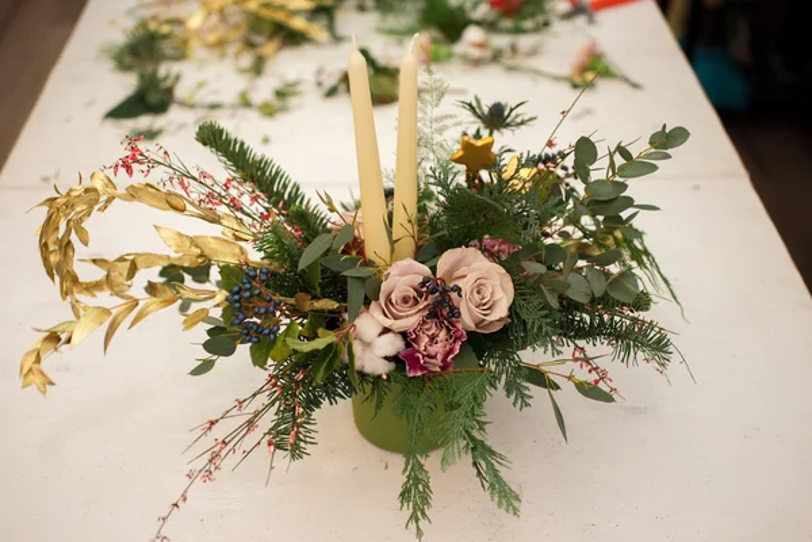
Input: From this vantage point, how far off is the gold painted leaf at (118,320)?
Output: ~1.070 m
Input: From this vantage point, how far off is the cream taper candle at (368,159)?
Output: ~1.044 m
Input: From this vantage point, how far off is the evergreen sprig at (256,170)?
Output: ~1.171 m
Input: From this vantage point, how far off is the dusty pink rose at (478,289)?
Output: ~1.068 m
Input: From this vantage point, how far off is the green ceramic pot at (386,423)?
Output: ~1.181 m
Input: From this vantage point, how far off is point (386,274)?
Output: ~1.074 m
